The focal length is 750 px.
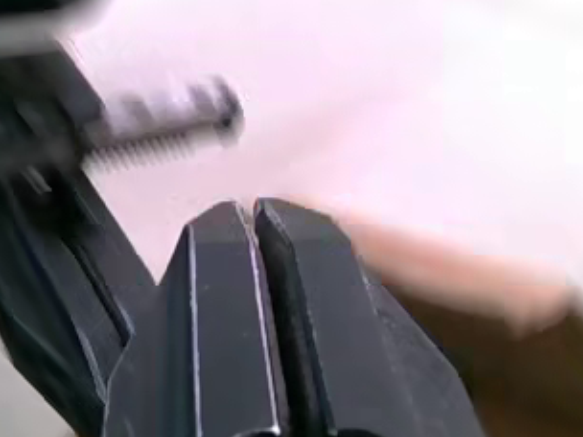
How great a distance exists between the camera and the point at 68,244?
0.495 ft

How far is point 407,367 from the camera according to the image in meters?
0.069

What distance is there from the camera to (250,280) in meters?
0.073

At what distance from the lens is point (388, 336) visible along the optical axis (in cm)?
7.0

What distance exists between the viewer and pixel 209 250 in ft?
0.250

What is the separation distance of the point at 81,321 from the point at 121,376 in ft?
0.229

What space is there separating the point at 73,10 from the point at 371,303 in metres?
0.097

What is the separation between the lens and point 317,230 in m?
0.081

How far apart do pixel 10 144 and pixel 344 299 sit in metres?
0.101

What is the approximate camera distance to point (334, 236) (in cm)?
8.0

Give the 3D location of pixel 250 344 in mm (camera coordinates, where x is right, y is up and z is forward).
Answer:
(-4, -11, 66)

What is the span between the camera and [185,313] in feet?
0.226

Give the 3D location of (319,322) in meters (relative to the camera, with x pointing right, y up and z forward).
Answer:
(0.002, -0.009, 0.069)

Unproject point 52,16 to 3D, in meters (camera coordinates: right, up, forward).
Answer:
(-0.046, 0.039, 0.140)

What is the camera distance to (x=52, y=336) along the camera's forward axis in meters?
0.134

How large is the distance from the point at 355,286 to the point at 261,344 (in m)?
0.012
